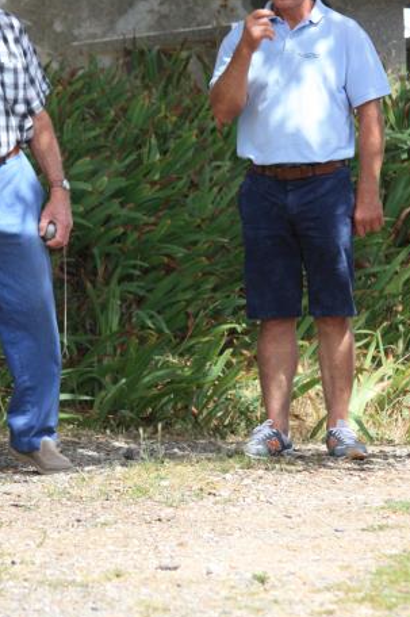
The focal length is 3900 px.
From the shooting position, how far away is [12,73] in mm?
14092

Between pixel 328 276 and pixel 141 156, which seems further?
pixel 141 156

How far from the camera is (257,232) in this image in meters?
14.7

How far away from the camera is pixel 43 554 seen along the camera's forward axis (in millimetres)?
11486

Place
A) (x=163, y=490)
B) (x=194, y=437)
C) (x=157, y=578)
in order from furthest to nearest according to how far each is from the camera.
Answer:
(x=194, y=437) > (x=163, y=490) > (x=157, y=578)

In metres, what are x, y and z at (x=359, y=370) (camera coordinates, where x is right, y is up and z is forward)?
(0.68, -0.27, 17.14)

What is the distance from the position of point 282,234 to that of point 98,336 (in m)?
2.52

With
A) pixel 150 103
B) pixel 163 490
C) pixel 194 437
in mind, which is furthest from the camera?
pixel 150 103

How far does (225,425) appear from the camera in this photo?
16.4 meters

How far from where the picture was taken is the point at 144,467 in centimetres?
1438

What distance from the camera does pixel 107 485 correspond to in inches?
540

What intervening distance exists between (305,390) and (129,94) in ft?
12.0

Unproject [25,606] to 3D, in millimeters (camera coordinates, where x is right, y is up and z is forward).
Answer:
(-469, -778, 10174)

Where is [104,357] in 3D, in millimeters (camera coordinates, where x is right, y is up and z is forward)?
(-432, -213, 16829)

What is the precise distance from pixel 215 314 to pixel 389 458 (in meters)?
2.69

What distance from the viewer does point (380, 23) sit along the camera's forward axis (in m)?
20.2

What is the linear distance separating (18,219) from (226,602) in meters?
4.25

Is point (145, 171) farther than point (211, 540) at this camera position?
Yes

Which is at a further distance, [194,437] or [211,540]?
[194,437]

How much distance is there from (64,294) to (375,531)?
546cm

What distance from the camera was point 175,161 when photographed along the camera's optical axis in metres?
18.3

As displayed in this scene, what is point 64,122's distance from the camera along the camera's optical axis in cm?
1862

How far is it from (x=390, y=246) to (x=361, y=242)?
0.39 m
